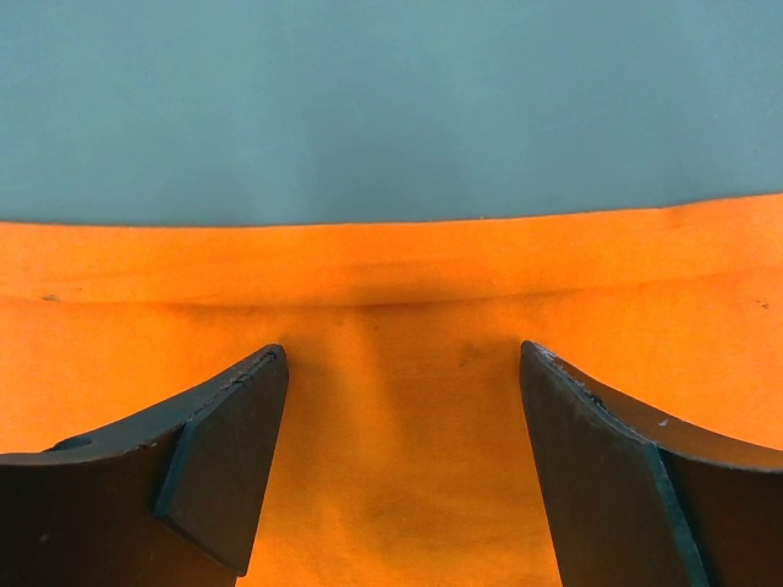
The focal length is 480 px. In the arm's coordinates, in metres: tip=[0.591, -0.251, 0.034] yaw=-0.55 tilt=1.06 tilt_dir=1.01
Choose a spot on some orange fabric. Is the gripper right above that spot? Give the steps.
Orange fabric: pixel (404, 483)
Going straight down, the gripper lands at: (400, 356)
Offset right in the picture: about 0.002 m
Offset up in the picture: about -0.039 m
Picture right, in the arm's axes = (cos(yaw), sin(yaw)) = (cos(-0.55), sin(-0.55)) = (0.853, -0.523)
Picture up, in the arm's axes = (-sin(yaw), cos(yaw)) = (0.523, 0.853)
Move = offset right * picture right + offset up * picture up = 0.002 * (0.853, -0.523) + (-0.039) * (0.523, 0.853) = (-0.019, -0.034) m
New position = tip + move = (0.591, -0.251) + (-0.019, -0.034) = (0.572, -0.285) m
Distance to move = sqrt((-0.019)^2 + (-0.034)^2) = 0.039 m
Lined up (within 0.02 m)? 0.039 >= 0.02, so no
